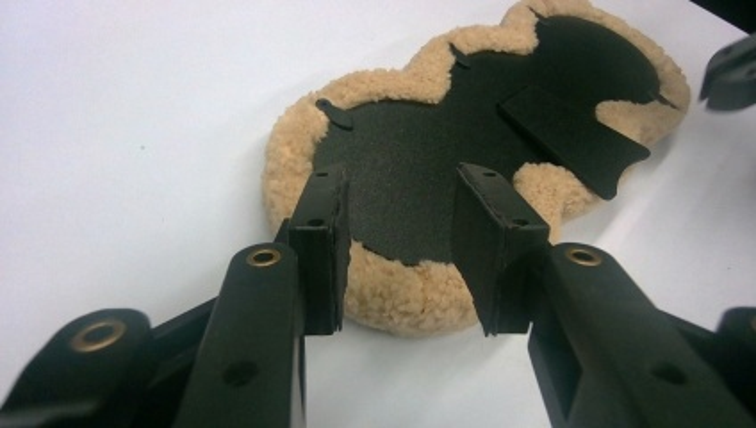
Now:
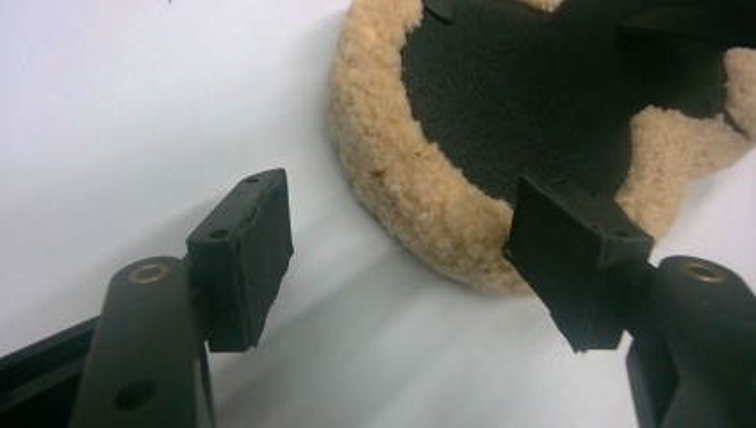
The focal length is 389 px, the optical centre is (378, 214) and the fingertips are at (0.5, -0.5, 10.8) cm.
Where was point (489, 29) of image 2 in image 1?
[385, 127]
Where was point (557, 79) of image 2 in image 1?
[446, 155]
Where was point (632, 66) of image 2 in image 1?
[509, 134]
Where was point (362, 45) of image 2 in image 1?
[279, 161]
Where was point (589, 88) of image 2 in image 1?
[473, 157]
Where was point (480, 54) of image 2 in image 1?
[379, 148]
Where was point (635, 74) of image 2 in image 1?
[513, 139]
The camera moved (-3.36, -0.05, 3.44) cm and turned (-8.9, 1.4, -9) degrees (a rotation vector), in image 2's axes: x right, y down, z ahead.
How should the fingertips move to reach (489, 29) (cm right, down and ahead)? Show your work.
In image 1: (385, 127)
Lens distortion: small
Corrected for the turn = (385, 127) rotated by (8.9, -1.4, 9) degrees = (395, 63)
Shift in x = 395 - 489 = -94 px
Pixels from centre = 395 - 378 = 17 px
Depth = (focal length · move right - pixels from centre · move ahead) / shift = (389 · (-3.36) - 17 · 3.44) / (-94) = (-1307.04 - 58.48) / (-94) = -1365.52 / (-94) = 14.5 cm
Right of the camera = (x - centre x) · depth / focal length = (489 - 378) · 14.5 / 389 = 4.1 cm
Down from the camera = (y - centre y) · depth / focal length = (29 - 214) · 14.5 / 389 = -6.9 cm
Offset = (right, down, depth) - fingertips = (4.1, -6.9, 14.5) - (0.5, -0.5, 10.8) = (3.6, -6.4, 3.7) cm
Would closing now pinch that exact spot? no
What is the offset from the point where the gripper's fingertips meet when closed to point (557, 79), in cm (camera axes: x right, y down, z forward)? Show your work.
In image 1: (446, 155)
Lens distortion: small
Corrected for the turn = (446, 155) rotated by (8.9, -1.4, 9) degrees = (452, 103)
Shift in x = 452 - 557 = -105 px
Pixels from centre = 452 - 378 = 74 px
Depth = (focal length · move right - pixels from centre · move ahead) / shift = (389 · (-3.36) - 74 · 3.44) / (-105) = (-1307.04 - 254.56) / (-105) = -1561.6 / (-105) = 14.9 cm
Right of the camera = (x - centre x) · depth / focal length = (557 - 378) · 14.9 / 389 = 6.9 cm
Down from the camera = (y - centre y) · depth / focal length = (79 - 214) · 14.9 / 389 = -5.2 cm
Offset = (right, down, depth) - fingertips = (6.9, -5.2, 14.9) - (0.5, -0.5, 10.8) = (6.4, -4.7, 4.1) cm
Would closing now pinch that exact spot? no
